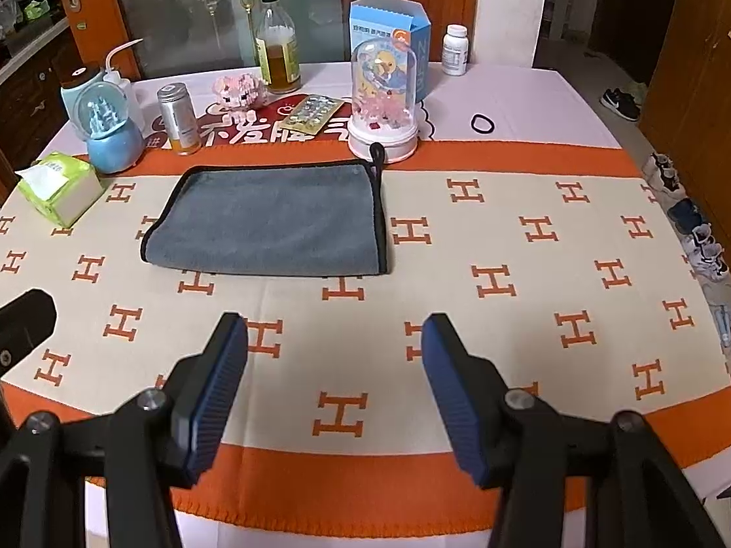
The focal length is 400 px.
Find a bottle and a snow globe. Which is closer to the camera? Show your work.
Bottle: pixel (275, 31), depth ≈ 65.8 cm
Snow globe: pixel (381, 63), depth ≈ 49.2 cm
Compare the depths: 49.2 < 65.8
Closer to the camera: snow globe
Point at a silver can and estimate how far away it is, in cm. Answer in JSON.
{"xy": [177, 114], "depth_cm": 57.5}
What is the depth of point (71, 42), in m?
1.54
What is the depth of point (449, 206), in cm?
51.6
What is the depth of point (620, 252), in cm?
44.1
